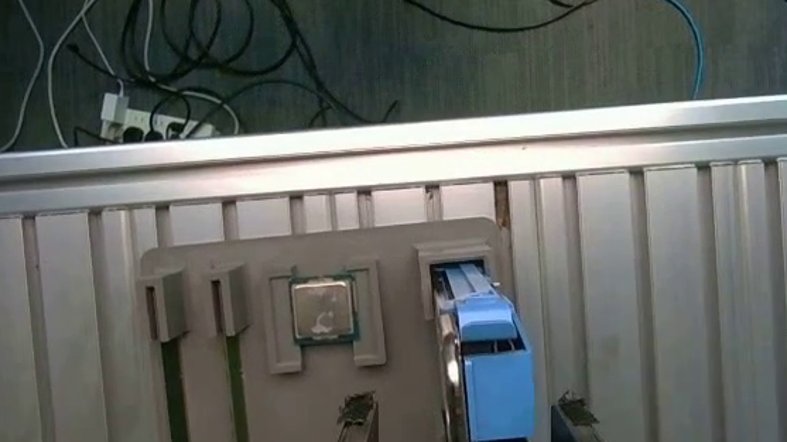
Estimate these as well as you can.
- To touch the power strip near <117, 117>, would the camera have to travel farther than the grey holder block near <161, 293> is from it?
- yes
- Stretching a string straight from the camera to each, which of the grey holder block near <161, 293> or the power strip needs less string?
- the grey holder block
